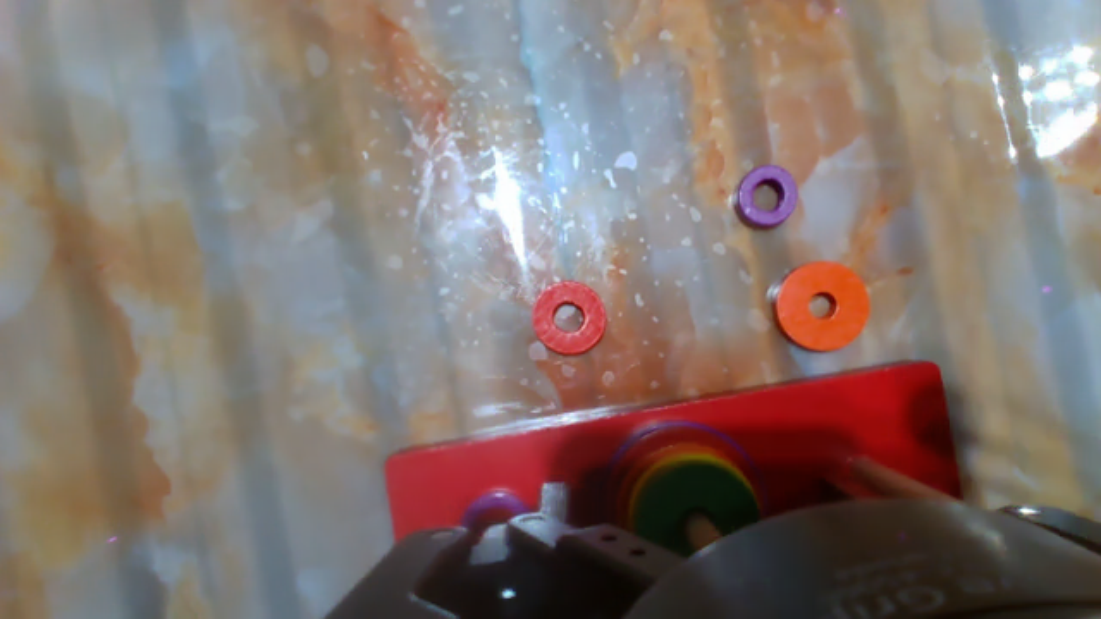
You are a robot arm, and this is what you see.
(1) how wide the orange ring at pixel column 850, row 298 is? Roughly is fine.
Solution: 0.03 m.
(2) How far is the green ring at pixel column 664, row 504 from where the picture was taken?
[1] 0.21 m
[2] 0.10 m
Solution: [1] 0.21 m
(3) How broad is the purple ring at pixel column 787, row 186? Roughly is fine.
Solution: 0.02 m.
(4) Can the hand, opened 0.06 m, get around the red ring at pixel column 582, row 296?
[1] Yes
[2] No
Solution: [1] Yes
